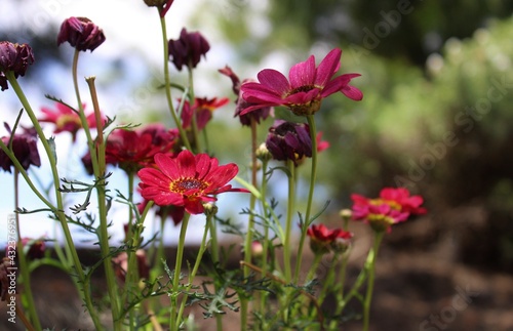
What width must the gripper clear to close on the magenta flower petal at x=328, y=67?

Around 8 millimetres.

Guess the length of the flower center disc at x=188, y=184.

Around 16 millimetres.

longest dimension the flower head in profile at x=301, y=86

Around 52 millimetres.

Please tell me how long the dark red flower bud at x=243, y=102 is.

Around 34 millimetres.

Calculate the distance from the dark red flower bud at x=243, y=102 to the flower head in profile at x=301, y=86.

Around 53 millimetres.

